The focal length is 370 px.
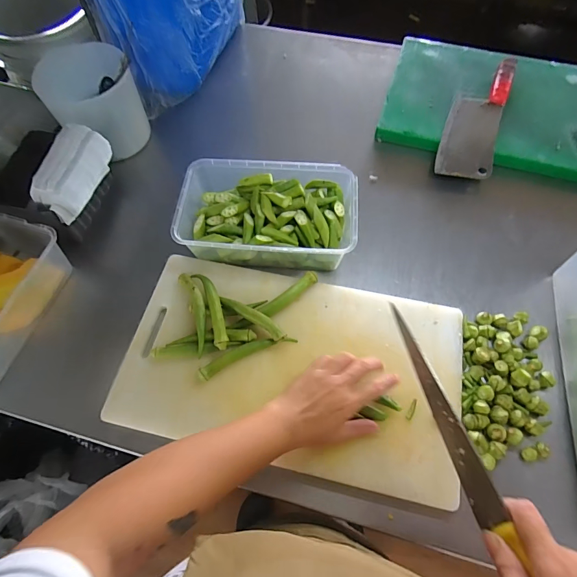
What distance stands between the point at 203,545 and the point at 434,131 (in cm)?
69.7

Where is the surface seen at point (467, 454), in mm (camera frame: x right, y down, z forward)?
(169, 158, 349)

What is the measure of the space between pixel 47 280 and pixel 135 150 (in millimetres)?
292

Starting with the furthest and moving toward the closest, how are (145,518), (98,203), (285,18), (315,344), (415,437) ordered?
(285,18) → (98,203) → (315,344) → (415,437) → (145,518)

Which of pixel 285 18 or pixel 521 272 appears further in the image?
pixel 285 18

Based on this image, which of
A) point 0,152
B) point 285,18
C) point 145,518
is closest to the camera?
point 145,518

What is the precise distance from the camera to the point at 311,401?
40.5 cm

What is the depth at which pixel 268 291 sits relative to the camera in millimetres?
532

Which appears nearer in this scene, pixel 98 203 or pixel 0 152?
pixel 98 203

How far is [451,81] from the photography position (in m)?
0.722

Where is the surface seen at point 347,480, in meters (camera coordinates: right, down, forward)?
(0.069, 0.223, 0.429)

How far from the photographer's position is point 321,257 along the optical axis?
0.551m

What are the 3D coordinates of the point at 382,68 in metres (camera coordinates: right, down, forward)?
(0.201, -0.471, 0.788)

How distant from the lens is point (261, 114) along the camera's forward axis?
30.36 inches

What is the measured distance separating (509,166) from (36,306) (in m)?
0.779

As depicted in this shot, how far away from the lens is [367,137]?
706 mm

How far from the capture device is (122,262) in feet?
2.172

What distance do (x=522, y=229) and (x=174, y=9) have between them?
0.678 meters

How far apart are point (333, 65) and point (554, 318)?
647 mm

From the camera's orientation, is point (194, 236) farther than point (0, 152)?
No

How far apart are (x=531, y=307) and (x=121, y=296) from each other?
2.168ft

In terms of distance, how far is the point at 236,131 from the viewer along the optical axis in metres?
0.756

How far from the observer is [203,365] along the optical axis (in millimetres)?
468
